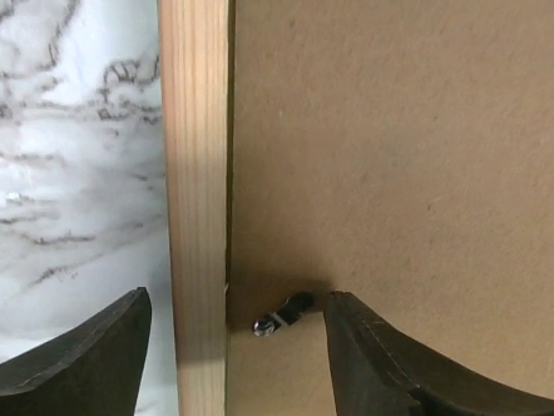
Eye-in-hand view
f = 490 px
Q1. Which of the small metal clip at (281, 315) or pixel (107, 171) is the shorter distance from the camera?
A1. pixel (107, 171)

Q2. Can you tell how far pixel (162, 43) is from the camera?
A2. 4.5 inches

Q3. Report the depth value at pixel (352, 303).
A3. 5.1 inches

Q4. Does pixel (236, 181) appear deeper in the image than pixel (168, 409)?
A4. no

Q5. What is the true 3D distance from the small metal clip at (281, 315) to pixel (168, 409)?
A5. 2.4 inches

